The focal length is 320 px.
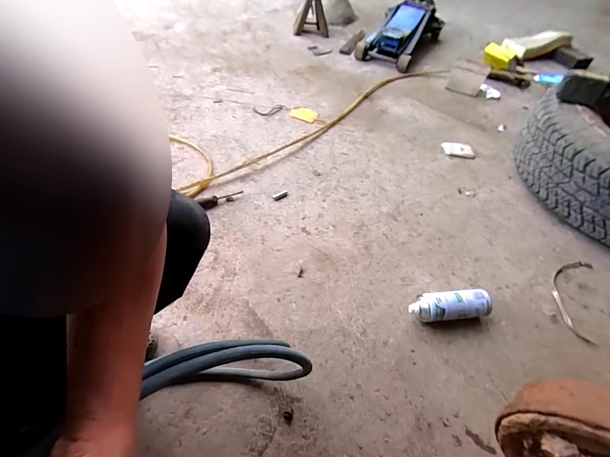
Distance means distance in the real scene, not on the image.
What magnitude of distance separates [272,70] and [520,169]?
3.348ft

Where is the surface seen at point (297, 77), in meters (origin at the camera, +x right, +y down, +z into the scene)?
(-0.034, -0.657, 1.413)

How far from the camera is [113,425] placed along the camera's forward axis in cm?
25.0

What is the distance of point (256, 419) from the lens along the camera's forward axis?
604mm

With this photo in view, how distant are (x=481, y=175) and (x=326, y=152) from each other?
20.36 inches

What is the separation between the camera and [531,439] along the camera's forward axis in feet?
1.619

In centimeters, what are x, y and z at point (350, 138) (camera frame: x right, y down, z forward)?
(16.5, -32.3, 117.0)

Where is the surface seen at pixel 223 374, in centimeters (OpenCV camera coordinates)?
(-16.3, 29.3, 63.7)

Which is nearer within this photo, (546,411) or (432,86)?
(546,411)

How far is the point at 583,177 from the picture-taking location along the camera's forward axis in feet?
2.794

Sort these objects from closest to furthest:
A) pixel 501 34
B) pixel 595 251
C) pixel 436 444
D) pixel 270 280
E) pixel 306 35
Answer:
1. pixel 436 444
2. pixel 270 280
3. pixel 595 251
4. pixel 306 35
5. pixel 501 34

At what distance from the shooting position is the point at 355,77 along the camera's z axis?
1.420m

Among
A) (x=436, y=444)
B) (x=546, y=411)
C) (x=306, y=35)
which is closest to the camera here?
(x=546, y=411)

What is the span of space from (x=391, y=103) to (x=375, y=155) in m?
0.330

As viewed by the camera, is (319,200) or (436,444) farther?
(319,200)

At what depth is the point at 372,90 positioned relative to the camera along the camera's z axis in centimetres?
134.1

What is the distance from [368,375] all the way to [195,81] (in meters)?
1.260

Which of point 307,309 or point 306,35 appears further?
point 306,35

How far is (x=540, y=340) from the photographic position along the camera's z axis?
29.35 inches

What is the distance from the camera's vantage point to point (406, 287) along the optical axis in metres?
0.810

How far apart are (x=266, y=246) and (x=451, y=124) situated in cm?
92.3

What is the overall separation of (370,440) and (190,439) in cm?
33.2

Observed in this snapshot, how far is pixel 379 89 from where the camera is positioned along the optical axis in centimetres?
134.4
